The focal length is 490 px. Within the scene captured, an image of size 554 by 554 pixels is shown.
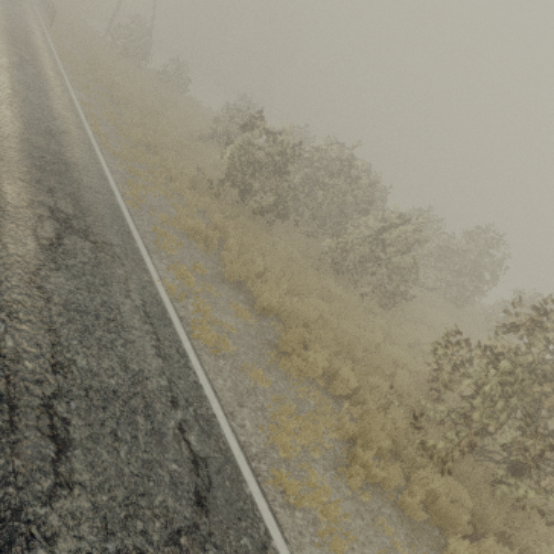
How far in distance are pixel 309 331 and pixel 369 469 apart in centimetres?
391

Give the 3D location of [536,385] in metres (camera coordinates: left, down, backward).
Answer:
(-4.32, 1.90, -8.81)

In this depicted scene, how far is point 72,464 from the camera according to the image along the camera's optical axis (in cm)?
442

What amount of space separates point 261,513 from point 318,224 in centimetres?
1368

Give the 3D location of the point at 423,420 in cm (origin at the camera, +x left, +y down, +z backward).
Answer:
(-299, 304, -1043)

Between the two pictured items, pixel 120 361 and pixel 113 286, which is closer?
pixel 120 361

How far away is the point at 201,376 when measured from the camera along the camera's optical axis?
7.20 meters

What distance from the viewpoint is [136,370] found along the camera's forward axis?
6.30 metres

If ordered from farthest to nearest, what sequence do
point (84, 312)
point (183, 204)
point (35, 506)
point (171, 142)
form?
point (171, 142), point (183, 204), point (84, 312), point (35, 506)

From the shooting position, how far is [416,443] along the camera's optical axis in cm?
946

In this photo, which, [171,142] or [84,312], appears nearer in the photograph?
[84,312]

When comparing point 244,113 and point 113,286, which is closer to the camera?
point 113,286

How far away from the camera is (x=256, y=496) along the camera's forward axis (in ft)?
18.7

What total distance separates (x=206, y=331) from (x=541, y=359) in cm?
607

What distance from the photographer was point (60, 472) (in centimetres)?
426

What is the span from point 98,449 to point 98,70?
2347 centimetres

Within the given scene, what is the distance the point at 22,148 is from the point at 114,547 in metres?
9.38

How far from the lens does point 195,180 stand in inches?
662

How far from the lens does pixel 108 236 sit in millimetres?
9330

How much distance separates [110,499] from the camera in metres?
4.35

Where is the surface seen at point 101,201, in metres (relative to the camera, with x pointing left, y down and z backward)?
(3.96, -1.66, -10.63)

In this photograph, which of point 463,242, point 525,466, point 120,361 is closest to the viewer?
point 120,361
